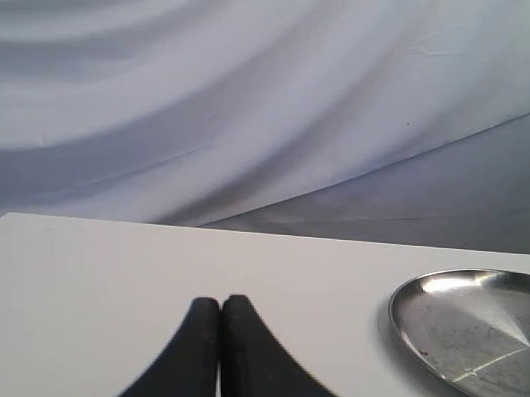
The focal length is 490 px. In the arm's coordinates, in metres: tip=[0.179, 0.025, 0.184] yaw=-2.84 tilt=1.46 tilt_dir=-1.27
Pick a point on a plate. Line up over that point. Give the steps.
Plate: pixel (476, 338)
Going straight down, the gripper lands: below the image
Error right in the image: about 0.237 m
Error up in the image: about 0.269 m
Image right, in the arm's axes = (cos(yaw), sin(yaw)) = (cos(-2.84), sin(-2.84)) = (-0.955, -0.297)
Image up, in the arm's axes = (-sin(yaw), cos(yaw)) = (0.297, -0.955)
Move = error right * image right + error up * image up = 0.237 * (-0.955, -0.297) + 0.269 * (0.297, -0.955) = (-0.146, -0.327) m
Target = tip + move = (0.179, 0.025) + (-0.146, -0.327) = (0.033, -0.302) m
Distance to move = sqrt((-0.146)^2 + (-0.327)^2) = 0.358 m
Already lined up (within 0.02 m)? 0.358 >= 0.02, so no
